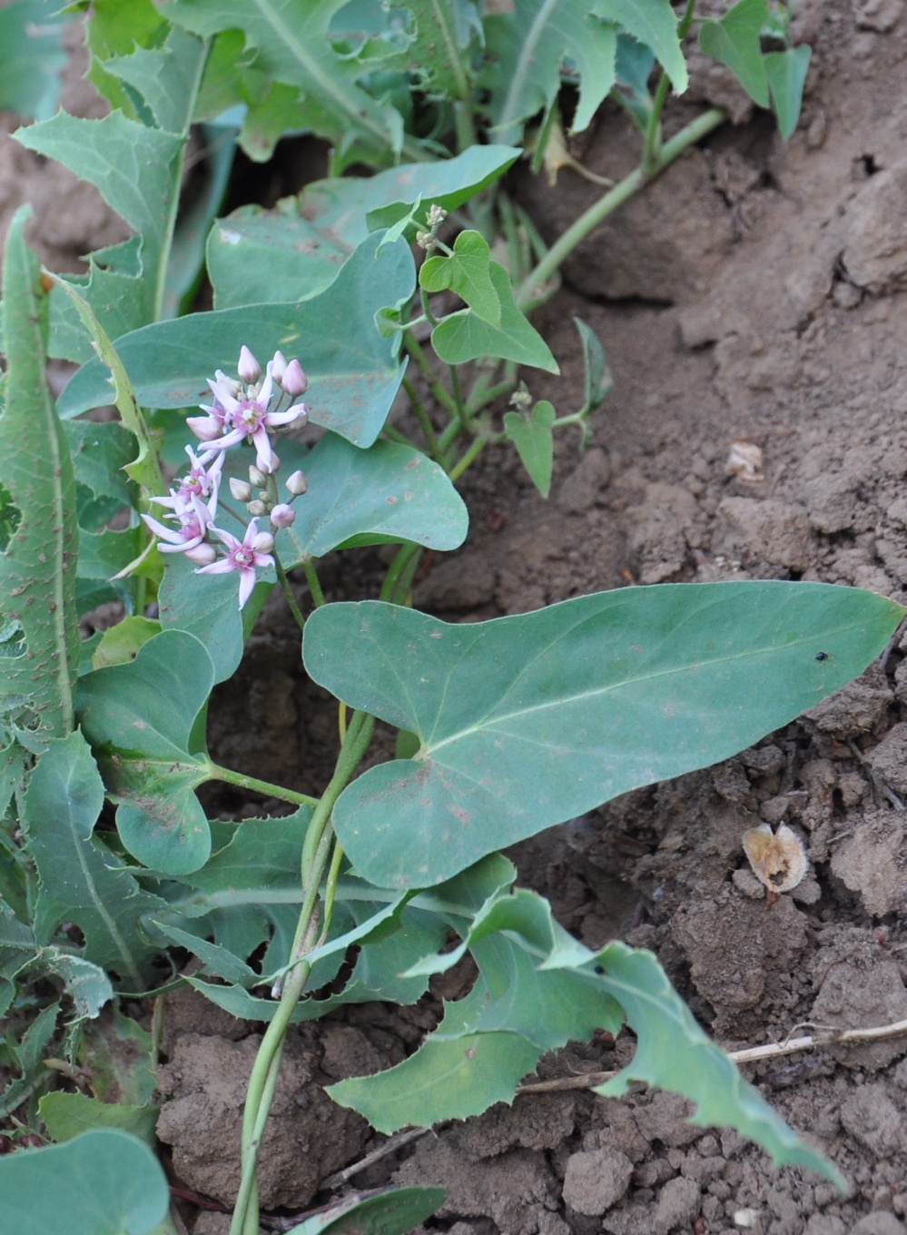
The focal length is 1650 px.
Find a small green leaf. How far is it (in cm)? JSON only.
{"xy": [333, 225], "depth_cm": 26.1}
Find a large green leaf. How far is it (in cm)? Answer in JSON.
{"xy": [550, 1015], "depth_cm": 19.2}
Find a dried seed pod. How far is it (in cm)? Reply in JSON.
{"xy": [775, 857], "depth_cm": 21.2}
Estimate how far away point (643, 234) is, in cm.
27.3
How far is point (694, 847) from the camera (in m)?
0.218
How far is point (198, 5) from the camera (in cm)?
25.2
